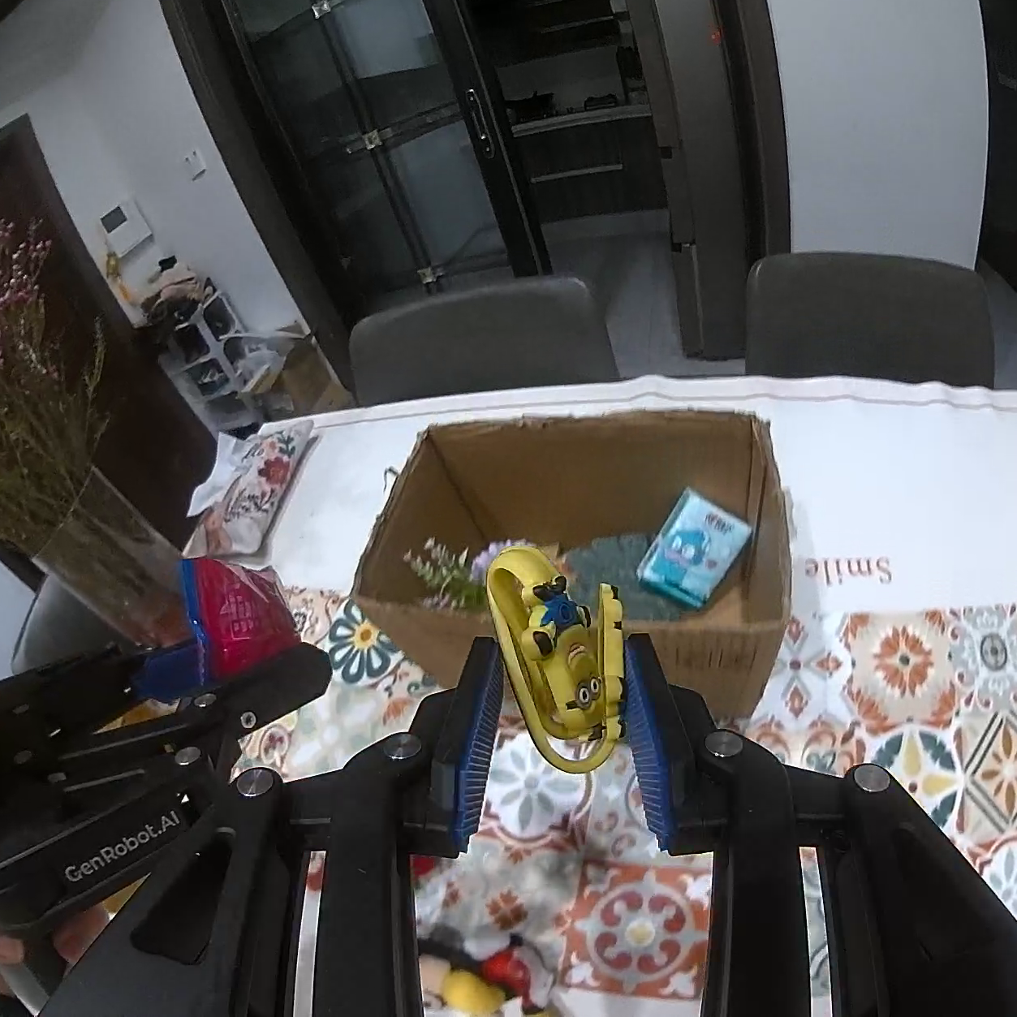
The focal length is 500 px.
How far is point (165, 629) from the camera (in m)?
0.403
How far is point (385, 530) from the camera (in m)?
0.302
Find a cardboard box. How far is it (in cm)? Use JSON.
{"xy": [562, 480], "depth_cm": 36.1}
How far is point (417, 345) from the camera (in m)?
0.633
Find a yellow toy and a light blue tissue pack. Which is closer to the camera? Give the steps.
Yellow toy: pixel (562, 666), depth ≈ 11.1 cm
Light blue tissue pack: pixel (702, 538), depth ≈ 32.8 cm
Comparison: 11.1 < 32.8
Answer: yellow toy
